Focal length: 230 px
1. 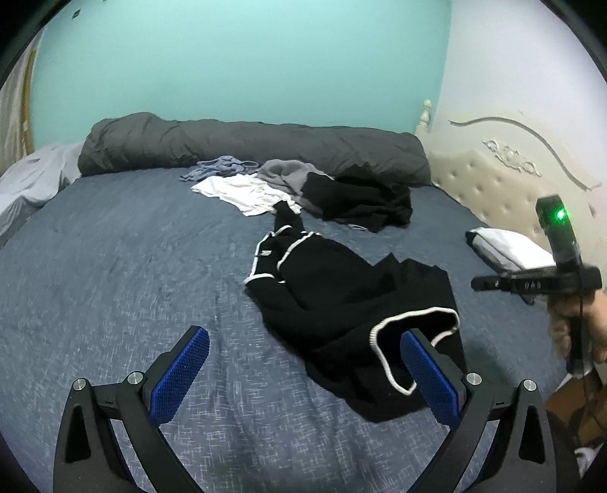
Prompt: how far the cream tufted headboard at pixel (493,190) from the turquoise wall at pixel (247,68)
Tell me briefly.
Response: 139 cm or so.

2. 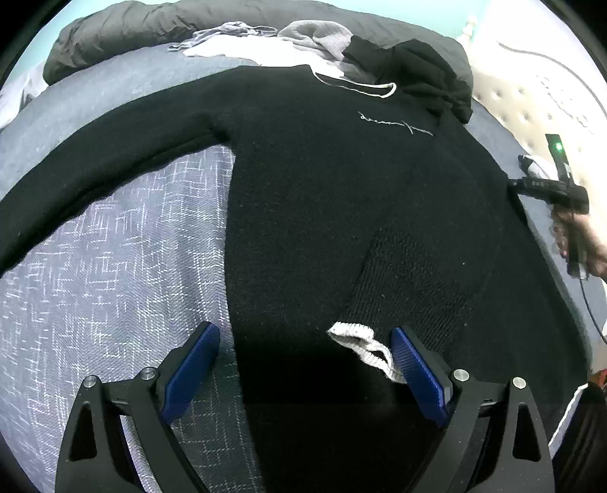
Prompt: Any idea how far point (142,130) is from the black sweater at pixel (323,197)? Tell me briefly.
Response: Around 16 cm, point to point.

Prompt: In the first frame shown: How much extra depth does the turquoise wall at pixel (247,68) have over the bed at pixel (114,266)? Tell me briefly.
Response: Roughly 55 cm.

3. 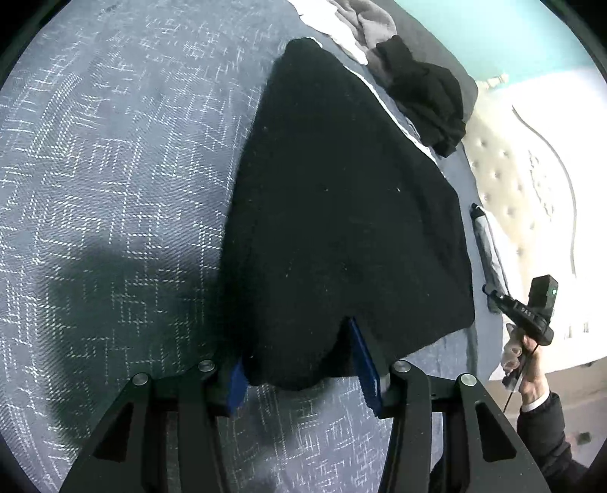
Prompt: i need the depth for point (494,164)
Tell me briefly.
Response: 82 cm or so.

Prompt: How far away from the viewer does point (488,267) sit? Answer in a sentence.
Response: It's roughly 60 cm from the lens.

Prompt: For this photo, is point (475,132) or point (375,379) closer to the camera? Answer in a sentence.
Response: It looks like point (375,379) is nearer.

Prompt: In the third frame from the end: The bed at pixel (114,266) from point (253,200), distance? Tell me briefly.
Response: 43 cm or so.

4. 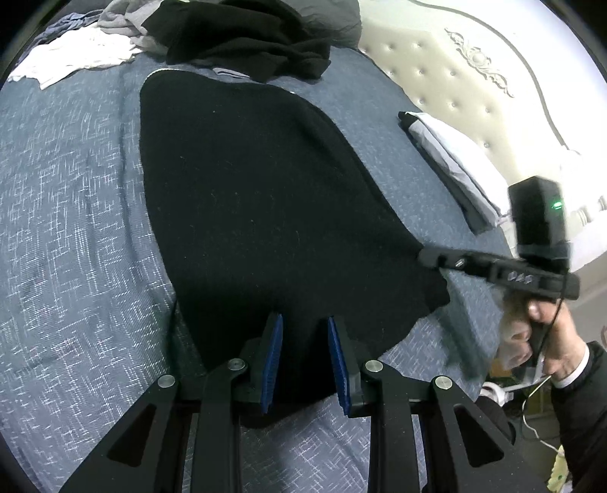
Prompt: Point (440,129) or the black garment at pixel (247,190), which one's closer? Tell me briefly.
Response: Looks like the black garment at pixel (247,190).

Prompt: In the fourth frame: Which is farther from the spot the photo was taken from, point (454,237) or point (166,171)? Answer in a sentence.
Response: Point (454,237) is further.

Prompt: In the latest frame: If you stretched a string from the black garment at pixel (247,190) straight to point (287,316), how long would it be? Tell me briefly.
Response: 9 cm or so.

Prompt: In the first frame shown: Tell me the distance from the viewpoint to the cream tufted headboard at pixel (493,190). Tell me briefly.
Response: Approximately 83 cm.

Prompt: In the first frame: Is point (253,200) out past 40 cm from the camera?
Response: Yes

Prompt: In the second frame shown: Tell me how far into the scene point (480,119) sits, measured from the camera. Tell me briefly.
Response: Roughly 60 cm from the viewpoint.

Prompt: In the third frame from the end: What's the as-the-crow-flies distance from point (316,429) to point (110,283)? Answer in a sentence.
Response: The distance is about 13 cm.

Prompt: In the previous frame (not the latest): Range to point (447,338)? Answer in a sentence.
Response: That's 30 cm.

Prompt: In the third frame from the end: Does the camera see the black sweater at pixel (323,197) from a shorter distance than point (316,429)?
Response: No

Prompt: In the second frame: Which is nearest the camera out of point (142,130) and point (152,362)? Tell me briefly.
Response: Going with point (152,362).

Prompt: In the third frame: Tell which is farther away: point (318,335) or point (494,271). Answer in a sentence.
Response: Point (494,271) is farther.

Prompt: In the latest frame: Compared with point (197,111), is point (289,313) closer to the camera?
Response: Yes

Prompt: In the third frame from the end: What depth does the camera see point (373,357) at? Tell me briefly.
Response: 11 cm.

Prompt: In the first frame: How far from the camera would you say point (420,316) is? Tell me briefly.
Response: 25 cm, roughly.

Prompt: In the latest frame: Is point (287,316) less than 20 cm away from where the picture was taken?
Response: Yes

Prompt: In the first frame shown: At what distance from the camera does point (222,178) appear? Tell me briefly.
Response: Close to 69 cm.

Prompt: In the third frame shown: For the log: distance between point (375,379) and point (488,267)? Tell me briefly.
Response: Best guess: 79 cm.

